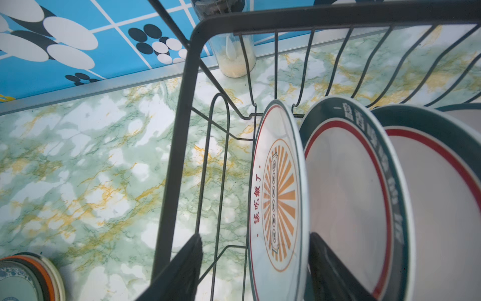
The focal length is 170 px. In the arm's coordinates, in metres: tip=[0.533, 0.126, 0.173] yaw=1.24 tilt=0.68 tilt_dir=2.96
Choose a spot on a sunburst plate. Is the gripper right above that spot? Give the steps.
Sunburst plate: at (279, 187)
Where the gripper would land: (259, 218)
Gap right in the image ≈ 0.019 m
Gap up in the image ≈ 0.029 m
Image right, in the arm's axes = (cos(yaw), sin(yaw)) = (cos(1.24), sin(1.24)) = (0.325, 0.946)
Image up, in the arm's axes = (-sin(yaw), cos(yaw)) = (-0.946, 0.325)
Move = gap right × image right + gap up × image up = 0.019 × (0.325, 0.946) + 0.029 × (-0.946, 0.325) = (-0.021, 0.027) m
New position = tip + move = (0.533, 0.126) + (-0.021, 0.027) = (0.512, 0.153) m
Length of the move = √((-0.021)² + 0.027²) = 0.034 m
Lined up (within 0.02 m)? 0.034 ≥ 0.02, so no
